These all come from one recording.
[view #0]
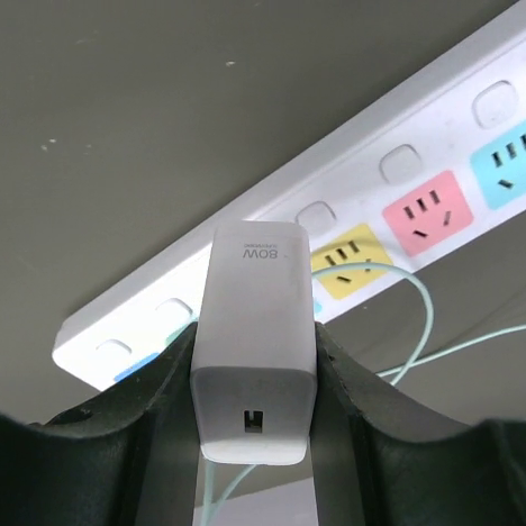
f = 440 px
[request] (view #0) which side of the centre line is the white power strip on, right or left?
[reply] right
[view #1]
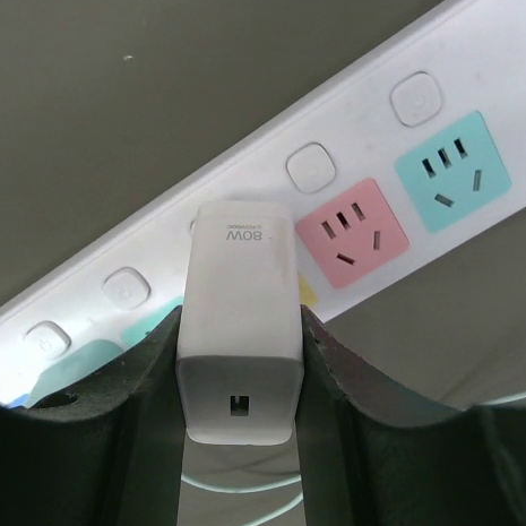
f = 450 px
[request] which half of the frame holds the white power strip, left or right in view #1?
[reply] right
